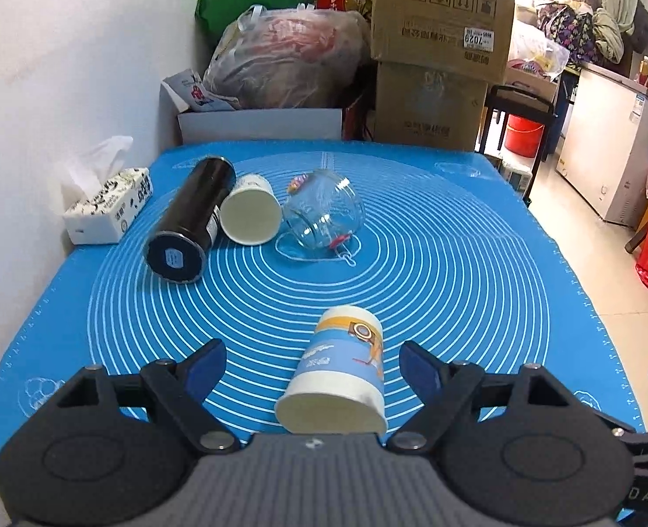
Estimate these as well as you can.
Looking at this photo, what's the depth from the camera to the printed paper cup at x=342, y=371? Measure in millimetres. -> 182 mm.
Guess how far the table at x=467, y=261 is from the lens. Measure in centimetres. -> 36 cm.
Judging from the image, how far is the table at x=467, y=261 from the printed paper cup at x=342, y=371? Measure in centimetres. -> 24 cm.
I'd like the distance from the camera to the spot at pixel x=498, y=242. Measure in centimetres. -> 38 cm.
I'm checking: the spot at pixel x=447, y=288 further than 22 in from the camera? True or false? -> False.
